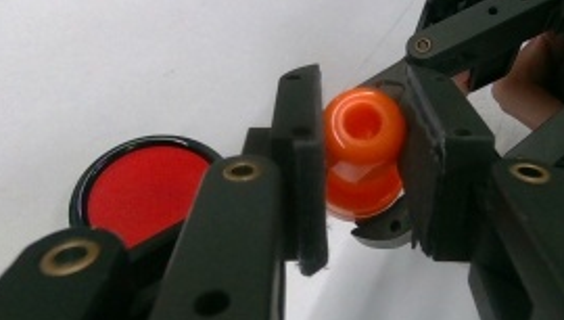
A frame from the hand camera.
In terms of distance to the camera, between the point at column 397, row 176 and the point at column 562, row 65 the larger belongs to the point at column 562, row 65.
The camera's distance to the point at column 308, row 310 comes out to one hundred ninety-one millimetres.
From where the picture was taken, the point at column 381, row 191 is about one hundred four millimetres away.
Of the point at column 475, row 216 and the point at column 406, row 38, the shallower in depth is the point at column 475, row 216.
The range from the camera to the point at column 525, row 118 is one hundred seventy-four millimetres.
